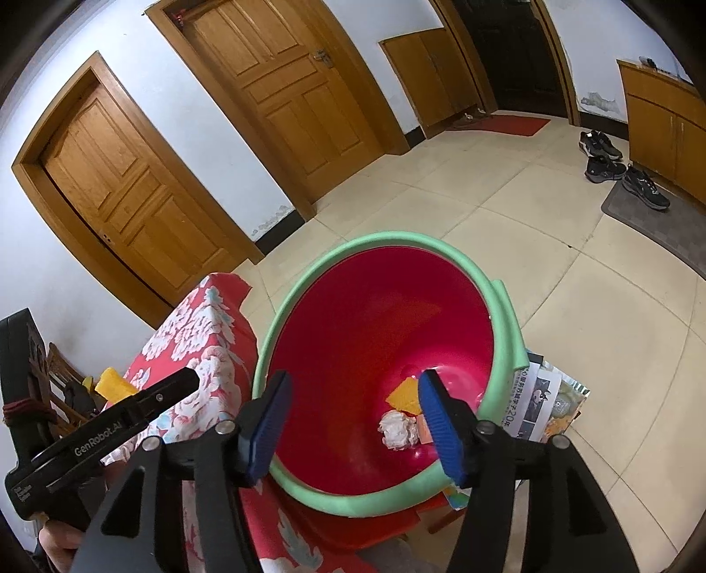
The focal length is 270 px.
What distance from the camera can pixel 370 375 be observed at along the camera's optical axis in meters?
0.401

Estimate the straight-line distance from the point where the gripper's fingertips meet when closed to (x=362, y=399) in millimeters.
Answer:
284

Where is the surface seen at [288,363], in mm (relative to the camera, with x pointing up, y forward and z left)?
(-65, 298, 74)

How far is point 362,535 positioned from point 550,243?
983mm

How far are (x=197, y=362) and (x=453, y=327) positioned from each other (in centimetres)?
30.9

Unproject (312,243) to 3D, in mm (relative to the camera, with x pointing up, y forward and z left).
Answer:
(364, 1520, 239)

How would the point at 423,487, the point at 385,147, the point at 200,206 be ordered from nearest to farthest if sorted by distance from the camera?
the point at 423,487 → the point at 200,206 → the point at 385,147

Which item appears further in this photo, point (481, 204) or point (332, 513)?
point (481, 204)

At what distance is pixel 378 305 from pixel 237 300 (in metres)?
0.280

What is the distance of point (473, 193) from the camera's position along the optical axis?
1112mm

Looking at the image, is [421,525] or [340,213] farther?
[340,213]

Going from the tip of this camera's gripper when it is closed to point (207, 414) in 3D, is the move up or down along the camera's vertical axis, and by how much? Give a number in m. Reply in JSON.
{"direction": "down", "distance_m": 0.059}

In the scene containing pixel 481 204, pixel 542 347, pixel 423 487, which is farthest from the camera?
pixel 481 204

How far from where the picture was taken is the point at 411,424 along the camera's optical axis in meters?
0.356

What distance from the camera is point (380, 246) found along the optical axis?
0.852 feet

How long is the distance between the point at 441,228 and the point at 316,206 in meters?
1.079

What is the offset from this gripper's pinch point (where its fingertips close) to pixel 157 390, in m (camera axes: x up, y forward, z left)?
(-0.016, 0.003, 0.125)

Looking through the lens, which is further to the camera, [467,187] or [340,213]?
[340,213]

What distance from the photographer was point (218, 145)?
1.234 m

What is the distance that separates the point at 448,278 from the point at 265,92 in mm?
1892

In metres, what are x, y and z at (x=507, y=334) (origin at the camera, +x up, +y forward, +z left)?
(-0.018, 0.152, -0.097)

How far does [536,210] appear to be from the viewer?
85.8cm

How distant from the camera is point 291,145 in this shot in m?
1.606

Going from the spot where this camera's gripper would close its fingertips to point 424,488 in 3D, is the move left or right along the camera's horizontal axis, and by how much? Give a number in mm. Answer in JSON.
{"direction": "right", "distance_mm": 38}

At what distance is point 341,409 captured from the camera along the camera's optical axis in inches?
14.01

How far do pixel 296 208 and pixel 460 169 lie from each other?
3.466 feet

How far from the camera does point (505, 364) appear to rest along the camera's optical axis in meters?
0.142
